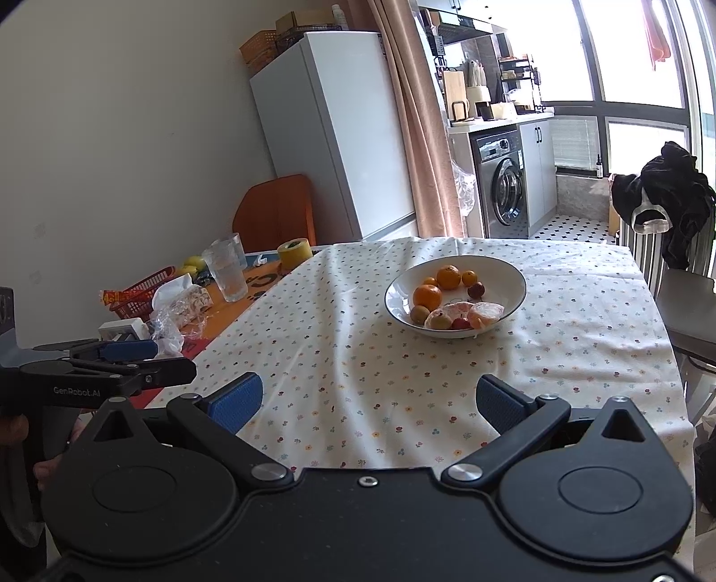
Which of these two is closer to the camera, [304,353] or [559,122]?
[304,353]

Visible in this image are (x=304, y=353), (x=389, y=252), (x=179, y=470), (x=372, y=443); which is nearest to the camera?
(x=179, y=470)

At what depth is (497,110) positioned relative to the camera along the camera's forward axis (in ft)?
5.870

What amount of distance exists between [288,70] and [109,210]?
0.938m

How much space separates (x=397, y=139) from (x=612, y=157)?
2081 millimetres

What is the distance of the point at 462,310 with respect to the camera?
17.14 inches

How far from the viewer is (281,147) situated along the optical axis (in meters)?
1.397

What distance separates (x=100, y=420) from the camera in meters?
0.063

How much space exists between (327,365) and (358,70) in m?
1.176

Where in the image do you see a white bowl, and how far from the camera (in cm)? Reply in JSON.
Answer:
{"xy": [508, 271], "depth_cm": 47.5}

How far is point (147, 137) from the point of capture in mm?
1096

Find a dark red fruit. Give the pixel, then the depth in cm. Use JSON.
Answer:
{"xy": [476, 289], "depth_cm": 47.6}

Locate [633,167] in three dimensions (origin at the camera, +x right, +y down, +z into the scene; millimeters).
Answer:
(2162, -1044, 1916)

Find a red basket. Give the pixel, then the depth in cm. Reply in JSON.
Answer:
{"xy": [138, 291], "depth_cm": 73.0}

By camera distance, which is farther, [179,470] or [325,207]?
[325,207]

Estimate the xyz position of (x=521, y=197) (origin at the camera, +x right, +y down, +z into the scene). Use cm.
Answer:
(104.9, -67.0, 204.4)

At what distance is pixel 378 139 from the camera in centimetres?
124.9

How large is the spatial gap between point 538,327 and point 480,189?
1.526 m

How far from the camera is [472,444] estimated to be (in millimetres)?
284

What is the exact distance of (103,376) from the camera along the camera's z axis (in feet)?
0.463
